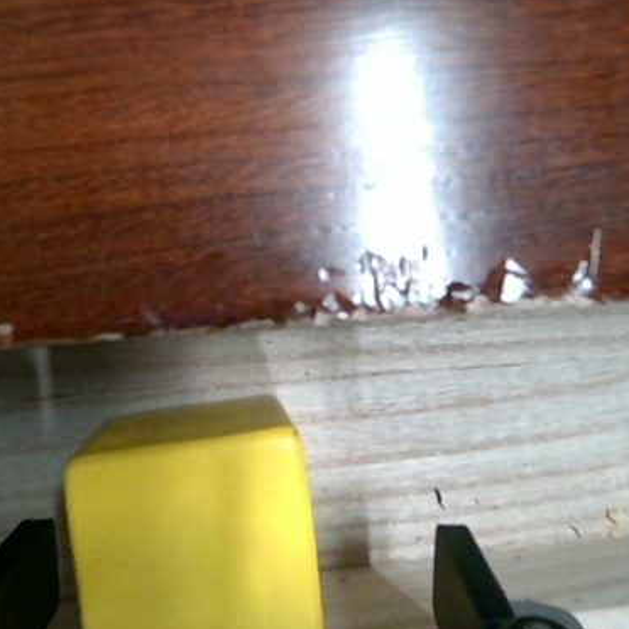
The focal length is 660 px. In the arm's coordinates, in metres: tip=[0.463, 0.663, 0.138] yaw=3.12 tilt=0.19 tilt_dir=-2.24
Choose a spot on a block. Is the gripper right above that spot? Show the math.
Block: at (186, 499)
Going straight down, the gripper lands at: (252, 541)
Error right in the image ≈ -0.014 m
Error up in the image ≈ 0.018 m
Image right, in the arm's axes = (cos(yaw), sin(yaw)) = (cos(3.12), sin(3.12)) = (-1.000, 0.022)
Image up, in the arm's axes = (-sin(yaw), cos(yaw)) = (-0.022, -1.000)
Move = error right × image right + error up × image up = -0.014 × (-1.000, 0.022) + 0.018 × (-0.022, -1.000) = (0.014, -0.018) m
New position = tip + move = (0.463, 0.663) + (0.014, -0.018) = (0.477, 0.645) m
Distance to move = √(0.014² + (-0.018)²) = 0.023 m
Lined up (within 0.02 m)? 0.023 ≥ 0.02, so no
